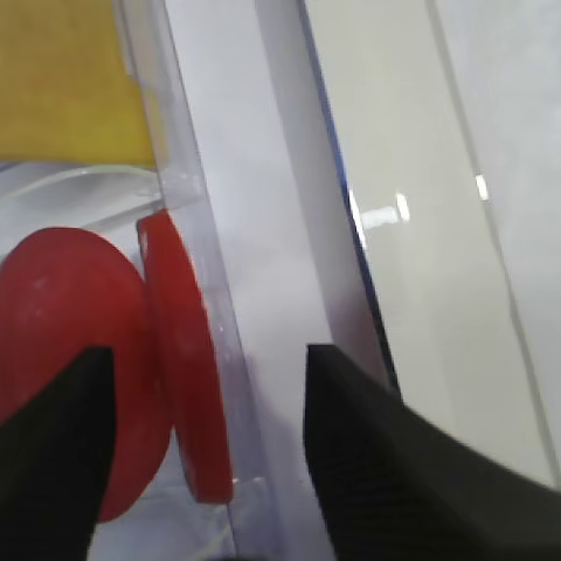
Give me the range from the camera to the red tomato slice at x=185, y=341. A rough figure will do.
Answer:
Depth: 14 cm.
